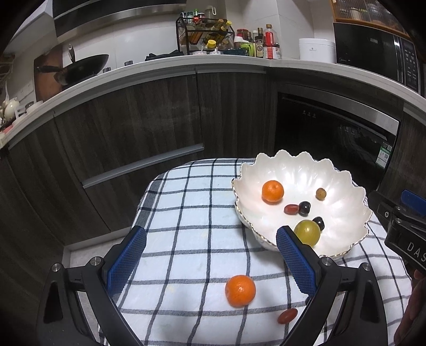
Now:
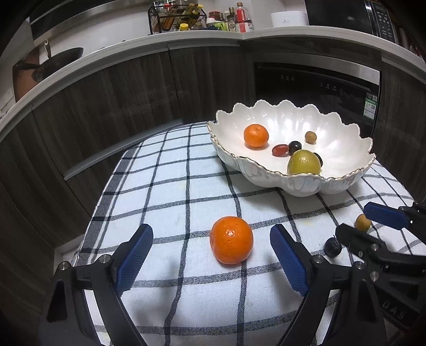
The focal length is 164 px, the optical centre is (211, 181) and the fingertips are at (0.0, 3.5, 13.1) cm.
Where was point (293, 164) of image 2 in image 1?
[299, 231]
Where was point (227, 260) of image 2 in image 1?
[235, 305]
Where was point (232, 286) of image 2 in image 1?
[236, 320]
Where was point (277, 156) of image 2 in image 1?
[288, 214]
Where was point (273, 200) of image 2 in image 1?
[277, 258]
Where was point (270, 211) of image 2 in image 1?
[272, 267]
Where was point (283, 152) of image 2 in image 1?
[294, 212]
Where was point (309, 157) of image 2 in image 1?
[312, 229]
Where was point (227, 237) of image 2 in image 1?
[238, 292]
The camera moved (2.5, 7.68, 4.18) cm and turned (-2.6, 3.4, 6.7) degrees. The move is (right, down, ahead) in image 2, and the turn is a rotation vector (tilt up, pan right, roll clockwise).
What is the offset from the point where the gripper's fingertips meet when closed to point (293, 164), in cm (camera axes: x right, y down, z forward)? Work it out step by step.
Match in image 1: (299, 231)
Lens distortion: too large to triangulate
Depth by eye ≈ 18.7 cm
Right of the camera ≈ 10.4 cm
Down from the camera ≈ -2.2 cm
From the fingertips = (right, down, depth) − fingertips = (10.4, -2.2, 18.7) − (0.0, 3.5, 13.1) = (10.4, -5.7, 5.6) cm
Between the fingers? no
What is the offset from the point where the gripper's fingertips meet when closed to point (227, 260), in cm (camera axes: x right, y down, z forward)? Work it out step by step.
Match in image 1: (235, 305)
Lens distortion: too large to triangulate
Depth by eye ≈ 12.9 cm
Right of the camera ≈ 1.4 cm
Down from the camera ≈ 6.9 cm
From the fingertips = (right, down, depth) − fingertips = (1.4, 6.9, 12.9) − (0.0, 3.5, 13.1) = (1.4, 3.4, -0.2) cm
Between the fingers? no
